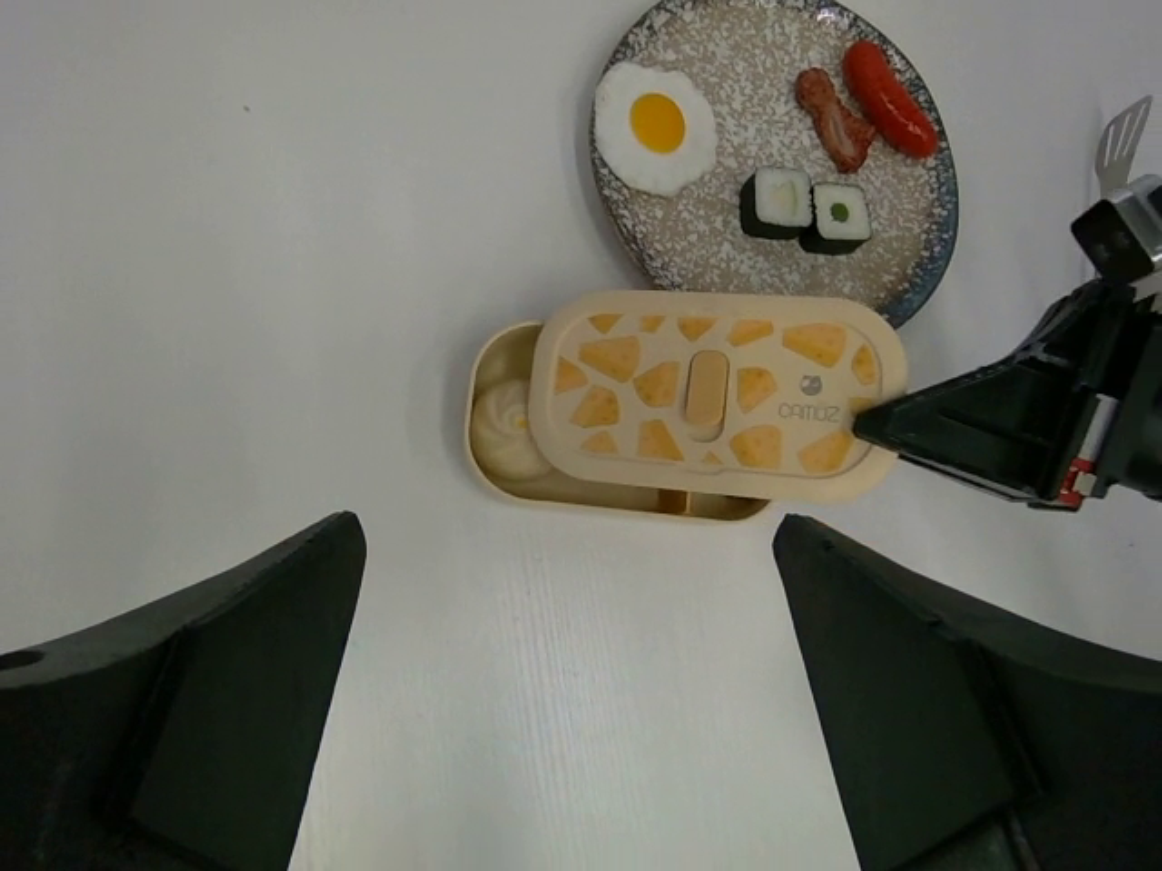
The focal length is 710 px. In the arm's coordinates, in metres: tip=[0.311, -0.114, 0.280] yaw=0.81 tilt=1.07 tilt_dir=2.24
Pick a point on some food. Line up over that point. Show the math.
Food: at (656, 135)
Where the gripper would land: (463, 558)
Gap right in the image ≈ 0.110 m
Gap up in the image ≈ 0.269 m
Image right, in the arm's axes = (cos(yaw), sin(yaw)) = (cos(0.81), sin(0.81)) = (0.689, 0.724)
Image up, in the arm's axes = (-sin(yaw), cos(yaw)) = (-0.724, 0.689)
Move = gap right × image right + gap up × image up = 0.110 × (0.689, 0.724) + 0.269 × (-0.724, 0.689) = (-0.119, 0.265) m
Goal = tip + move = (0.311, -0.114) + (-0.119, 0.265) = (0.192, 0.151) m
Length of the move = √((-0.119)² + 0.265²) = 0.290 m
Already lined up (within 0.02 m)? 0.290 ≥ 0.02, so no
